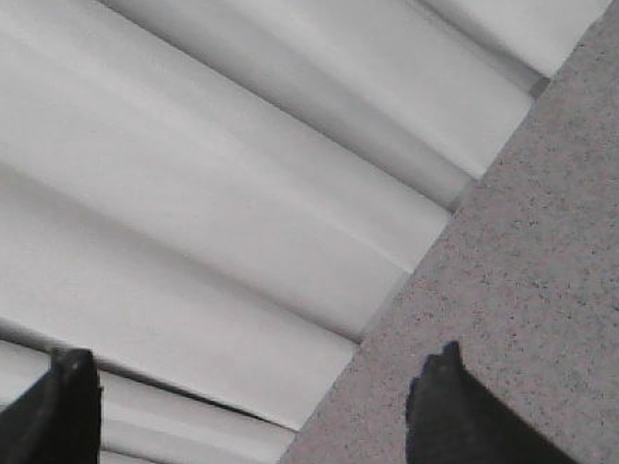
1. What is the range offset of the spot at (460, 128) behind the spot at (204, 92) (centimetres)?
13.1
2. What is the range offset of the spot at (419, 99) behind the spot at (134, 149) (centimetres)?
7.9
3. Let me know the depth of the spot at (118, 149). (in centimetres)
51.4
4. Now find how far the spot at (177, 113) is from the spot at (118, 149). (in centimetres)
5.9
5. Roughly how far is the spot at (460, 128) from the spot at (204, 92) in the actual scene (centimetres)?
24.9
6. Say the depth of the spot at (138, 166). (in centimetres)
52.7
